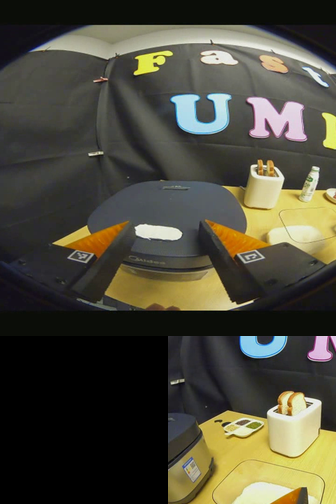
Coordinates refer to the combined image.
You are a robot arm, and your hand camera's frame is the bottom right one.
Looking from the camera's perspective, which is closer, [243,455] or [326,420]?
[243,455]

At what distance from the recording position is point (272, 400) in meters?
0.86

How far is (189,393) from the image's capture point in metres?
1.04

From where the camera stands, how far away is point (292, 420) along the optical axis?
0.46m

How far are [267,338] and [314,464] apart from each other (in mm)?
694

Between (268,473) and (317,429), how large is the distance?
1.066 feet

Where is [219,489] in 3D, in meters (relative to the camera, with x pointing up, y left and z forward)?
(-0.153, 0.081, 0.300)

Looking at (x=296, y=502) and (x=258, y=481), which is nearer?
(x=296, y=502)

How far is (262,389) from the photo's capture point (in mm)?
867

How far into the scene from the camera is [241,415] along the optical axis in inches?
35.94

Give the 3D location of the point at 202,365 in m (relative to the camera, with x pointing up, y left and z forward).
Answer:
(0.356, 0.341, 0.921)

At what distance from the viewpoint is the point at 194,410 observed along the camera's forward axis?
43.02 inches

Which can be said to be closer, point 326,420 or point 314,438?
point 314,438

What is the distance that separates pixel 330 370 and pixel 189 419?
610mm

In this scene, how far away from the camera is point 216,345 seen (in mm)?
821

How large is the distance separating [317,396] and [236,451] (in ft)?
1.53

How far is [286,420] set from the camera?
0.47 metres
